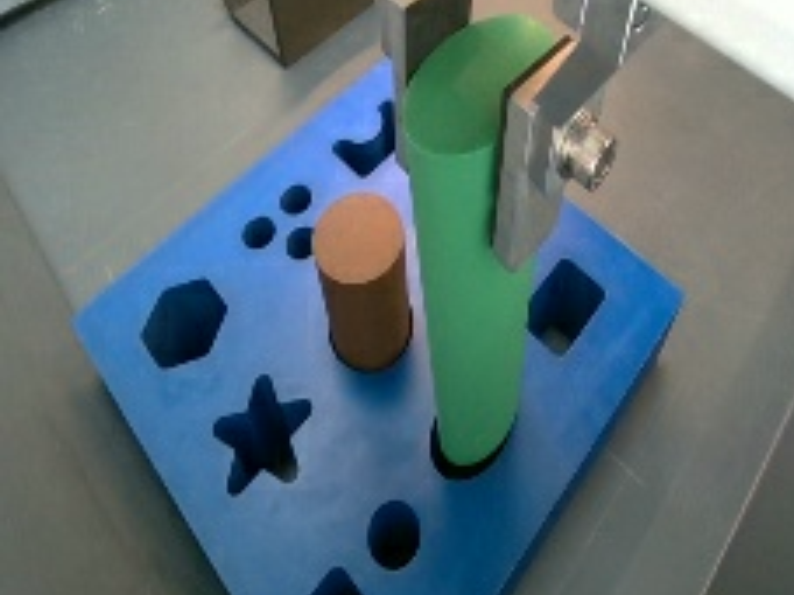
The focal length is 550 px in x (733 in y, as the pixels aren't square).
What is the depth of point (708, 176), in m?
0.395
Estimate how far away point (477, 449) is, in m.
0.224
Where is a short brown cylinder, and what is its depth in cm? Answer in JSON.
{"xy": [358, 243], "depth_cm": 23.9}
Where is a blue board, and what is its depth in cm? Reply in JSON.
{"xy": [313, 488], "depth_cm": 24.3}
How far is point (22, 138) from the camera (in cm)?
42.5
